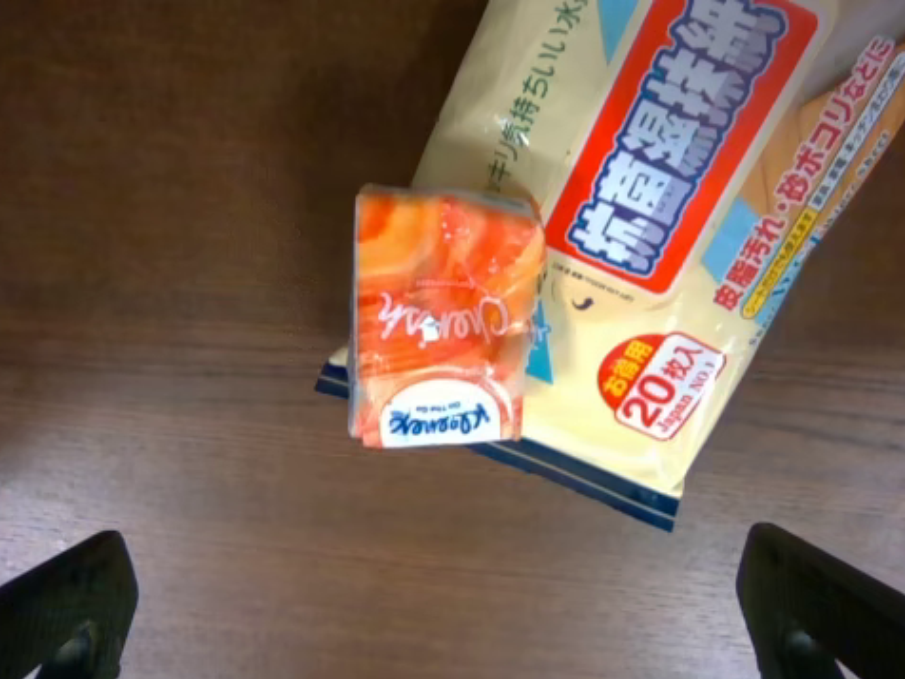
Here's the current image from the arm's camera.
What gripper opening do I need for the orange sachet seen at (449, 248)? 5.1 centimeters.
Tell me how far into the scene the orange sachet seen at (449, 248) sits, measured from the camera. 17.0 centimeters.
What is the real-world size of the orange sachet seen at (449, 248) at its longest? 7.3 centimeters.
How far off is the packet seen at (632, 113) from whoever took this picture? 17.7 centimeters.
